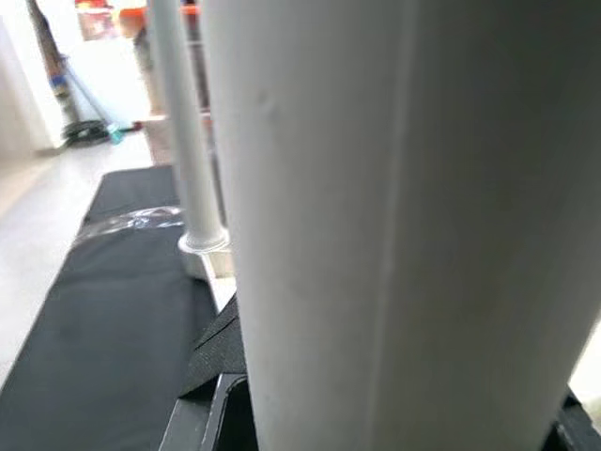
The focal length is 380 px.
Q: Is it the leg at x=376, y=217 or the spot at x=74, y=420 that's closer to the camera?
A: That would be the leg at x=376, y=217.
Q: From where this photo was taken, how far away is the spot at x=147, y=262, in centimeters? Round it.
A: 41 centimeters, roughly.
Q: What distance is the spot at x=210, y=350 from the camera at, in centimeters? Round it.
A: About 7 centimeters.
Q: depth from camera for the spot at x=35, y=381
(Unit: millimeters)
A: 290 millimeters.
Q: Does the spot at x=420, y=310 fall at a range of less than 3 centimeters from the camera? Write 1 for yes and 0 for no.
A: 0
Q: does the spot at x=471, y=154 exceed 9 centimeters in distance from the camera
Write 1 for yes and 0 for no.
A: 0
